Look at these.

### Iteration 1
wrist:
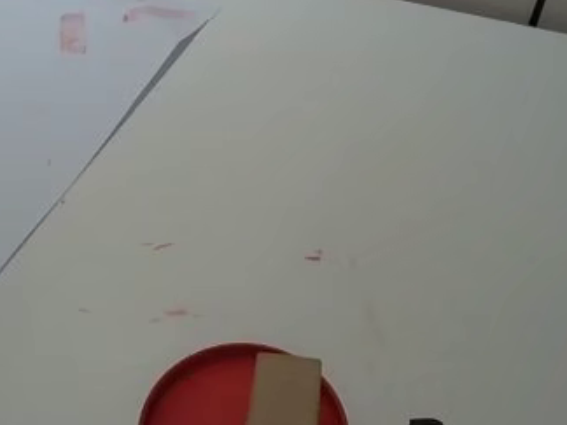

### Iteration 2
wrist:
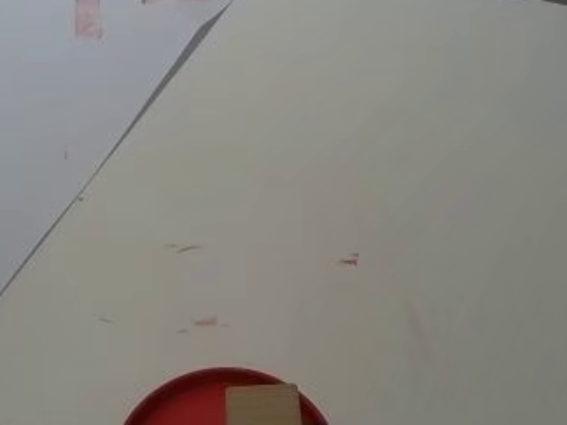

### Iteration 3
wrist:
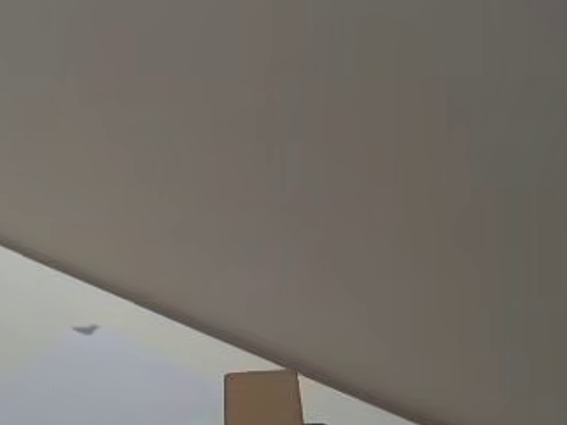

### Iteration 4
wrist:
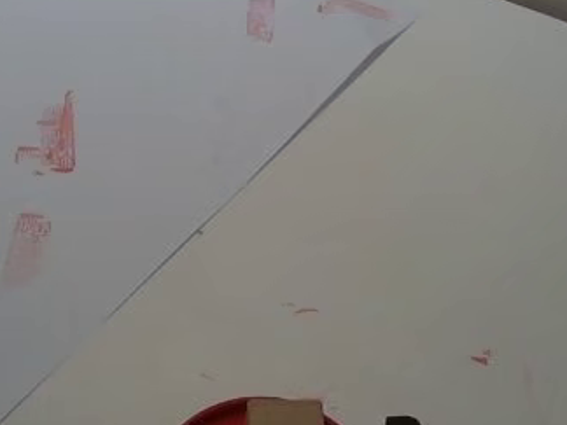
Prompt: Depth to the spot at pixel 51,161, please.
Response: 26.6 cm

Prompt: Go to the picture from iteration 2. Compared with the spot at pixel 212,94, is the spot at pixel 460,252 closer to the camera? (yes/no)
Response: yes

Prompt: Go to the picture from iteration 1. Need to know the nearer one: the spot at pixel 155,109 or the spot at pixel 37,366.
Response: the spot at pixel 37,366

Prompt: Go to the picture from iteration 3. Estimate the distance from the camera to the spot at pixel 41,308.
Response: 50.1 cm

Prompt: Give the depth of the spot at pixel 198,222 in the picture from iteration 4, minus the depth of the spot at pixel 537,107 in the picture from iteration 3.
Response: -13.7 cm

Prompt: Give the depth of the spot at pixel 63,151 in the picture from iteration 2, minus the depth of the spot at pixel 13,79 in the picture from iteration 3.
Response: -24.2 cm

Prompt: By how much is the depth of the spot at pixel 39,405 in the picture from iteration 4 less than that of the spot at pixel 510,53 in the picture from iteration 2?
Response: 15.6 cm

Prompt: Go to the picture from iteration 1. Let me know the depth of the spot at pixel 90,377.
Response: 22.6 cm

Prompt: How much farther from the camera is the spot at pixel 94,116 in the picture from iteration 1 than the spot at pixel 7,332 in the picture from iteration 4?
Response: 10.9 cm

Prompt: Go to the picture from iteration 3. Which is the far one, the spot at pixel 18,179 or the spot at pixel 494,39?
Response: the spot at pixel 18,179

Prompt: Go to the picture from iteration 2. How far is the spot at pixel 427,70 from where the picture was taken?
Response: 34.0 cm

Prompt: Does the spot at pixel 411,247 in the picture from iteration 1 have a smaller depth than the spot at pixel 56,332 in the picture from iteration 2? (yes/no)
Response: no

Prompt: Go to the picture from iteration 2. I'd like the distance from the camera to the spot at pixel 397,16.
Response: 37.1 cm

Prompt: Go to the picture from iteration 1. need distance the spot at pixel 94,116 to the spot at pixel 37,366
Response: 13.7 cm

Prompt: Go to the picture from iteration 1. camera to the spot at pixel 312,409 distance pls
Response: 18.5 cm

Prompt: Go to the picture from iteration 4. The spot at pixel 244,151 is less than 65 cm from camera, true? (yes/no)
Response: yes

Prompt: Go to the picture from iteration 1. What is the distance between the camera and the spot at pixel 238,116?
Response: 33.3 cm

